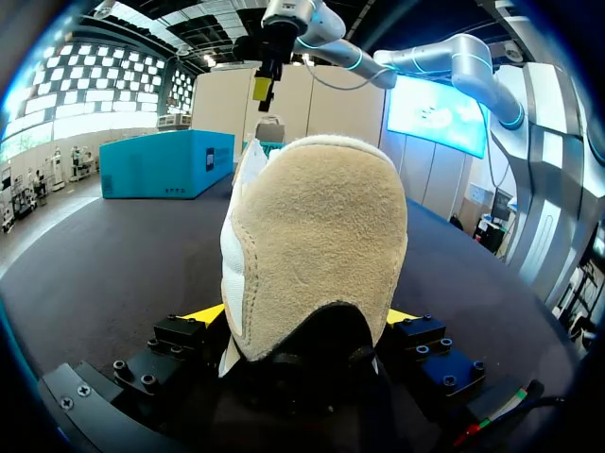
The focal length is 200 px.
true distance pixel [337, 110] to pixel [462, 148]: 137.7 centimeters
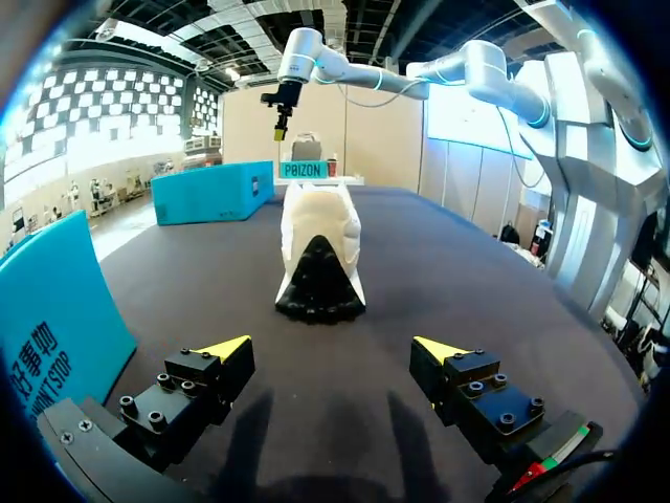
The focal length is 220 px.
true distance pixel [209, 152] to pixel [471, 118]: 433.6 centimeters
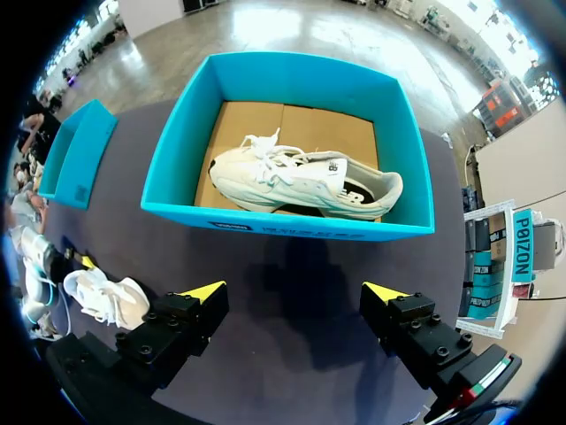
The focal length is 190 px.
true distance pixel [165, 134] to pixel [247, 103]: 22.9 centimeters
